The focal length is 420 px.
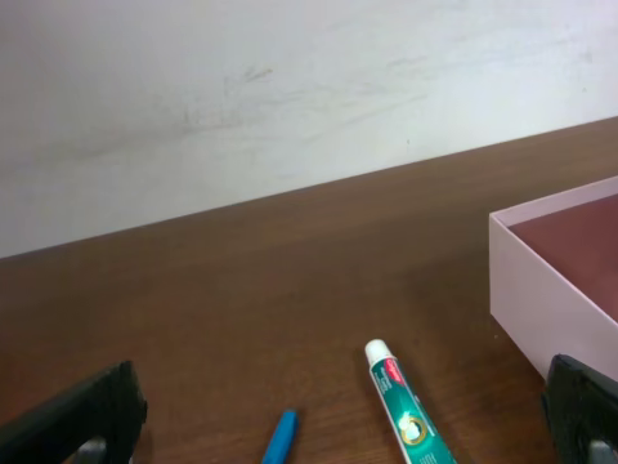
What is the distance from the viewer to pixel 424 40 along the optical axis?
524 millimetres

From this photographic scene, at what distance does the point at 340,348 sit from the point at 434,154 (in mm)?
376

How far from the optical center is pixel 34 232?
63.1 centimetres

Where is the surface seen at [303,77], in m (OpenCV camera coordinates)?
(-0.006, -0.198, 0.541)

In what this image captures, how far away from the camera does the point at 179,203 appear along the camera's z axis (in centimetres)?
61.9

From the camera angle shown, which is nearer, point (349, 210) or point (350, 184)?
point (349, 210)

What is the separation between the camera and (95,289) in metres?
0.51

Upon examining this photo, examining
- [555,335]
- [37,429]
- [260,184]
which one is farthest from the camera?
[260,184]

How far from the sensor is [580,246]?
0.979 ft

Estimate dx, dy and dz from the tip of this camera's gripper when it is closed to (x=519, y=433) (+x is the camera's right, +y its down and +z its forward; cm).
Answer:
(11.8, 8.6, 14.2)

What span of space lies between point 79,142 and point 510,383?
0.57m

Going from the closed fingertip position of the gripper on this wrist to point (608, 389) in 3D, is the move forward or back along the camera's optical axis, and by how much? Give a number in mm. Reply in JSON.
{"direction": "back", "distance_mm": 25}

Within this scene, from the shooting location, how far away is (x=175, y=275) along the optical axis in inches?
19.27

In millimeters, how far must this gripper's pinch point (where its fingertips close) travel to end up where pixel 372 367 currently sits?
203

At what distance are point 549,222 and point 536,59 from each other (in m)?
0.37

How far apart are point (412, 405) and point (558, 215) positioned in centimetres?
16.5

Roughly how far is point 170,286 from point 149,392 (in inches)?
5.88

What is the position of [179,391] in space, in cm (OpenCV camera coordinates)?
(-10.0, 12.4, 33.6)

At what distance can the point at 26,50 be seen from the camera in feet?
1.69

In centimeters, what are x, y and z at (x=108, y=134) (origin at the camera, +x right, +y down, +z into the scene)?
(-25.8, -12.6, 56.6)

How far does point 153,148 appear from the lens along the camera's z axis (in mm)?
579

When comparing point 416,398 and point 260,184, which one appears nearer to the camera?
point 416,398

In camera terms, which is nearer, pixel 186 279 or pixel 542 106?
pixel 186 279

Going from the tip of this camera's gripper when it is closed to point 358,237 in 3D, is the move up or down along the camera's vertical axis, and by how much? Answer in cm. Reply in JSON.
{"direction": "up", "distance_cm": 2.8}

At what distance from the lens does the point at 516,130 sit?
0.59 m

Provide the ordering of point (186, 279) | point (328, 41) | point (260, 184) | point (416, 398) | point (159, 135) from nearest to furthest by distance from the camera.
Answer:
point (416, 398) → point (186, 279) → point (328, 41) → point (159, 135) → point (260, 184)

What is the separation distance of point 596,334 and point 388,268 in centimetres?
22.3
